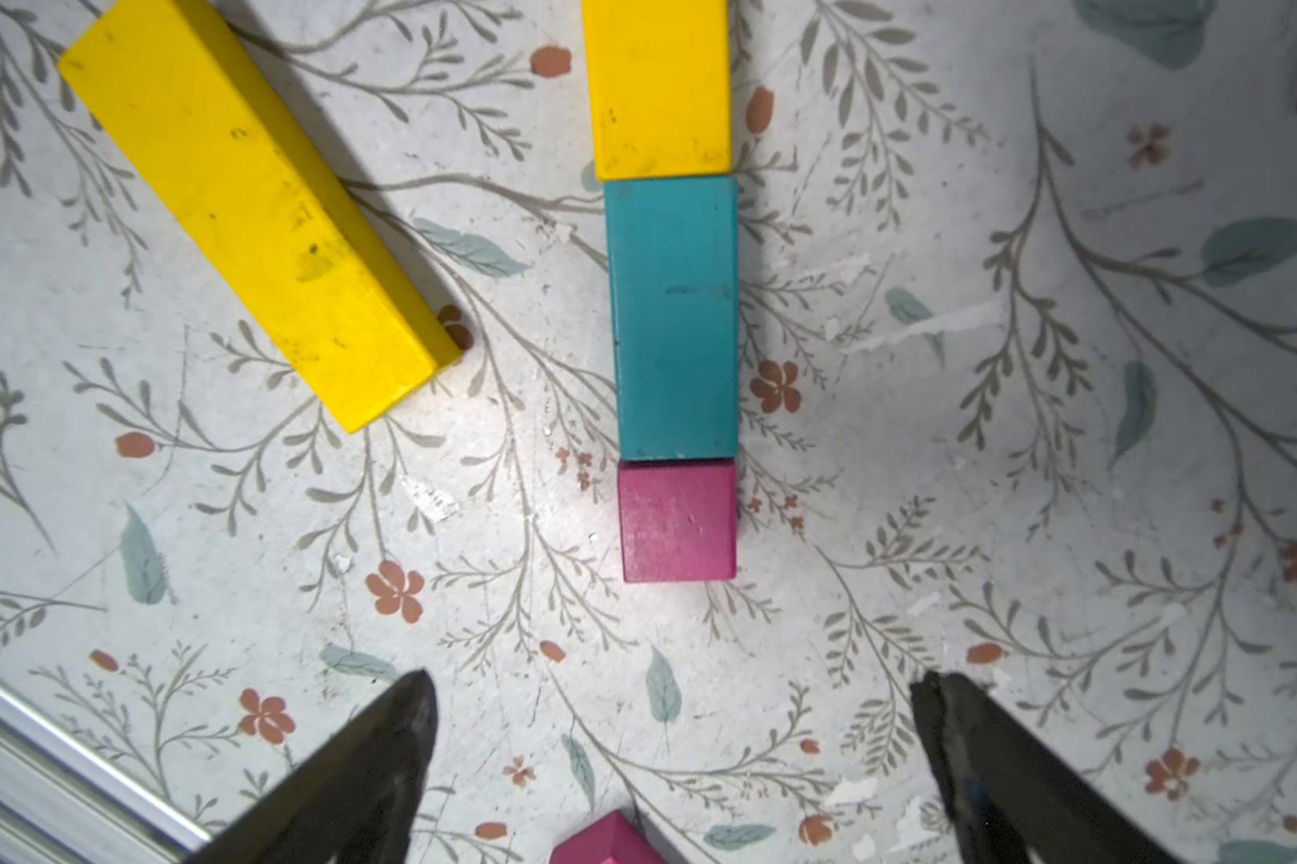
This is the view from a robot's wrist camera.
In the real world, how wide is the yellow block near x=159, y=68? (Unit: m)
About 0.032 meters
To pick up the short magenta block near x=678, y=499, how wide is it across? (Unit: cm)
About 2.9 centimeters
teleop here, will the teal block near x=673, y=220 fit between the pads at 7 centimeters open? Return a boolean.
True
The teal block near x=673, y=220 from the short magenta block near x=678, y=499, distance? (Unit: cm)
About 6.1 centimeters
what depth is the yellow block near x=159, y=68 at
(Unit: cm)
About 10.7 centimeters
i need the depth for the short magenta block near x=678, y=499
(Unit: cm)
About 13.0 centimeters
